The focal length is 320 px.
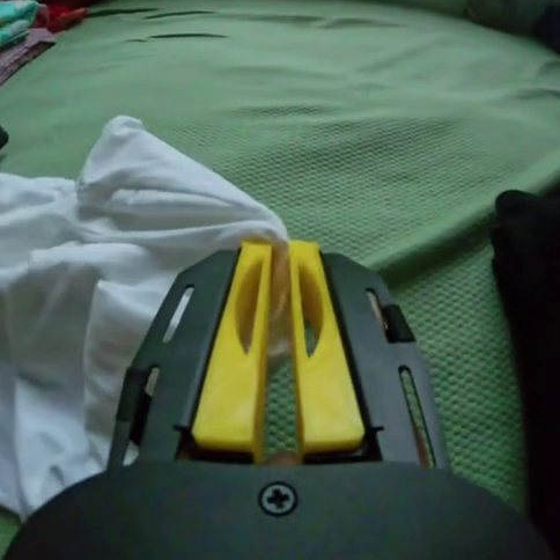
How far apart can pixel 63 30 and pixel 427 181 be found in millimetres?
1202

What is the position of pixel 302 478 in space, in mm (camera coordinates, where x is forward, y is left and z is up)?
(51, -4, -35)

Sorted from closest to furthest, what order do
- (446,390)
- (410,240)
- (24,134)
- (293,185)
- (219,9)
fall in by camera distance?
(446,390) → (410,240) → (293,185) → (24,134) → (219,9)

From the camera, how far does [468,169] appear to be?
358 millimetres

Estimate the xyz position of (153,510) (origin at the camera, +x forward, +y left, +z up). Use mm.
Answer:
(46, 22, -40)

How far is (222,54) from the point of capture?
20.83 inches

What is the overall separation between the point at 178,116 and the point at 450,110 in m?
0.413

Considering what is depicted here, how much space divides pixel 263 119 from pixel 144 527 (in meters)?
0.434

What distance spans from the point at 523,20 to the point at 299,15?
3.430ft

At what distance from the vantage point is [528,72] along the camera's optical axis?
0.609 meters

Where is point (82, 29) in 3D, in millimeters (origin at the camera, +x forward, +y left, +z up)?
(728, 639, 777)

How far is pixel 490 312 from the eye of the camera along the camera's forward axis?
0.255 m

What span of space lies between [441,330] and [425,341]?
0.019m

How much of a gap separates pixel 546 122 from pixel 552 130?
0.032m

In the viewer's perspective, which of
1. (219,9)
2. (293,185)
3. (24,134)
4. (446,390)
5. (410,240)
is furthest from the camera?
(219,9)

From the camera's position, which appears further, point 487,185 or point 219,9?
point 219,9

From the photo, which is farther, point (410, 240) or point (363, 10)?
point (363, 10)

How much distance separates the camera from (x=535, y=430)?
0.617 ft

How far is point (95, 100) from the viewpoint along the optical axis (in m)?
0.442

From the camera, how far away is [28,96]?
49.0cm

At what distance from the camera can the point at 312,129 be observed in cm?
38.2

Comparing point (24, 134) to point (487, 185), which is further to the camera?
point (24, 134)

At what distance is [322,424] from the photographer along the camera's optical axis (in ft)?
0.215
